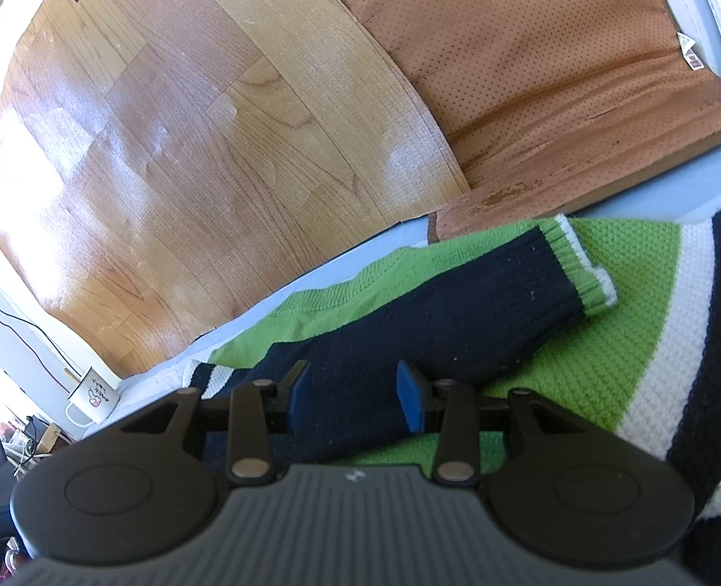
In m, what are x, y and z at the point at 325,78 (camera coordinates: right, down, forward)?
(-0.031, -0.192, 0.265)

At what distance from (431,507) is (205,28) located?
384 millimetres

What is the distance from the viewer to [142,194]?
1.144 feet

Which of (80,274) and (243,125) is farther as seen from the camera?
(80,274)

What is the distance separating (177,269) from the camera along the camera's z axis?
409 mm

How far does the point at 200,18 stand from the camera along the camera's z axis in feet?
0.755

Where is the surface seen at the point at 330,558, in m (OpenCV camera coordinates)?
(-0.004, 0.036, 0.036)

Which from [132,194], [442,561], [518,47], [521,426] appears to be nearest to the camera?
[442,561]

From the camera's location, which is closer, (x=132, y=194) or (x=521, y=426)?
(x=521, y=426)

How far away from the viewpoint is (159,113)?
0.951 feet

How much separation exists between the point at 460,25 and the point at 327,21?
0.413 ft

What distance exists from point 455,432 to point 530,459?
0.061ft

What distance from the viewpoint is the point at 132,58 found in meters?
0.251

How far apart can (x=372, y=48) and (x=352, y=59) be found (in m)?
0.020

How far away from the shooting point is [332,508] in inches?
1.81

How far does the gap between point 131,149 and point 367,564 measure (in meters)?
0.441

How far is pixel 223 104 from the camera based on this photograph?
283 mm

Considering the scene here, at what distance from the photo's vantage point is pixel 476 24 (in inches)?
9.53

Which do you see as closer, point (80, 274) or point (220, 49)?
point (220, 49)

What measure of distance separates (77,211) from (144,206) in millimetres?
142

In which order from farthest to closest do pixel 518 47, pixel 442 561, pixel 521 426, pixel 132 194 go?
pixel 132 194
pixel 518 47
pixel 521 426
pixel 442 561

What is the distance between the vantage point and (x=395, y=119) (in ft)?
0.918

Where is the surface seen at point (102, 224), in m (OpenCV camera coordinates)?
(-0.360, -0.095, 0.376)
